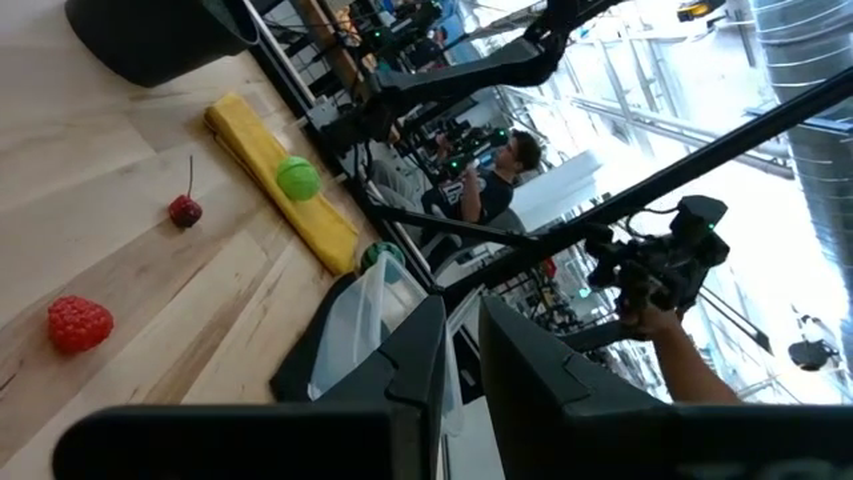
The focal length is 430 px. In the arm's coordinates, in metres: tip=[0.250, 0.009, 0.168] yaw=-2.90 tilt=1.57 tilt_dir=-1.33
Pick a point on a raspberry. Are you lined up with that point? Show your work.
Raspberry: at (77, 318)
Spot straight below the gripper: below the image
Gap right in the image: about -0.053 m
Gap up in the image: about 0.081 m
Image right, in the arm's axes = (cos(yaw), sin(yaw)) = (cos(-2.90), sin(-2.90)) = (-0.971, -0.239)
Image up, in the arm's axes = (-sin(yaw), cos(yaw)) = (0.239, -0.971)
Move = gap right * image right + gap up * image up = -0.053 * (-0.971, -0.239) + 0.081 * (0.239, -0.971) = (0.071, -0.066) m
New position = tip + move = (0.250, 0.009) + (0.071, -0.066) = (0.321, -0.057) m
Length of the move = sqrt(0.071^2 + (-0.066)^2) = 0.097 m
Lined up (within 0.02 m)? 0.097 >= 0.02, so no
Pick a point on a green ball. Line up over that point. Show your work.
Green ball: at (297, 179)
Spot straight below the gripper: below the image
Gap right in the image: about -0.048 m
Gap up in the image: about 0.391 m
Image right, in the arm's axes = (cos(yaw), sin(yaw)) = (cos(-2.90), sin(-2.90)) = (-0.971, -0.239)
Image up, in the arm's axes = (-sin(yaw), cos(yaw)) = (0.239, -0.971)
Move = gap right * image right + gap up * image up = -0.048 * (-0.971, -0.239) + 0.391 * (0.239, -0.971) = (0.140, -0.368) m
New position = tip + move = (0.250, 0.009) + (0.140, -0.368) = (0.390, -0.359) m
Length of the move = sqrt(0.140^2 + (-0.368)^2) = 0.394 m
Lined up to begin with (within 0.02 m)? 0.394 >= 0.02, so no
